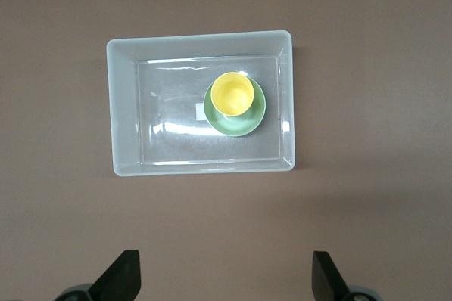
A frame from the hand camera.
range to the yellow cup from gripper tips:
38.3 centimetres
